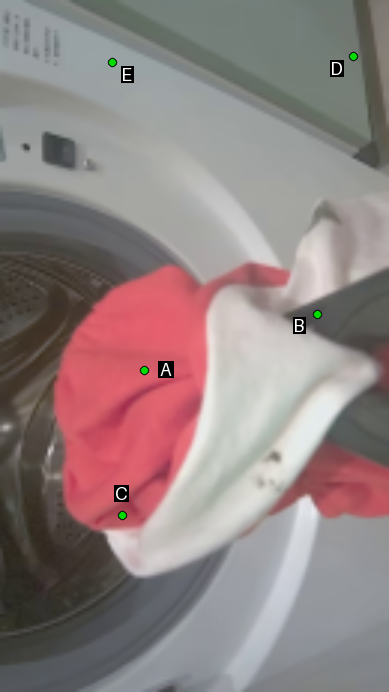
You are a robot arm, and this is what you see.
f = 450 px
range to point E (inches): 13.5
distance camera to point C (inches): 4.0
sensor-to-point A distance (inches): 3.9
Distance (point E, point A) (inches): 13.1
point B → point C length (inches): 2.4
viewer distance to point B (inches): 3.4
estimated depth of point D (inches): 22.7
